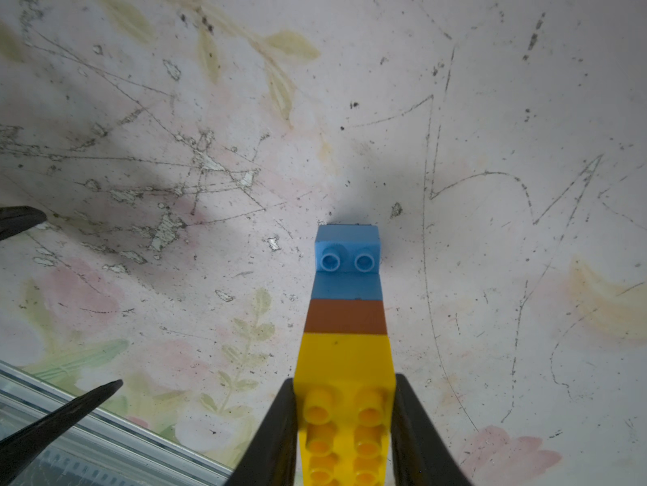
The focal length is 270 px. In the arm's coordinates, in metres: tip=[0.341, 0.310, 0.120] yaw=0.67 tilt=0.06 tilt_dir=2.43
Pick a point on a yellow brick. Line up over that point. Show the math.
Yellow brick: pixel (346, 361)
Spot straight below the gripper: (342, 393)
Offset right in the image ≈ 0.001 m
Offset up in the image ≈ 0.013 m
Image right, in the arm's axes = (cos(yaw), sin(yaw)) = (cos(0.67), sin(0.67)) = (0.784, 0.621)
Image up, in the arm's axes = (-sin(yaw), cos(yaw)) = (-0.621, 0.784)
Move = offset right × image right + offset up × image up = 0.001 × (0.784, 0.621) + 0.013 × (-0.621, 0.784) = (-0.007, 0.011) m
Goal = tip + move = (0.341, 0.310) + (-0.007, 0.011) = (0.334, 0.321) m
Distance to move = √((-0.007)² + 0.011²) = 0.013 m
Lined up before moving (within 0.02 m)? 0.013 < 0.02, so yes
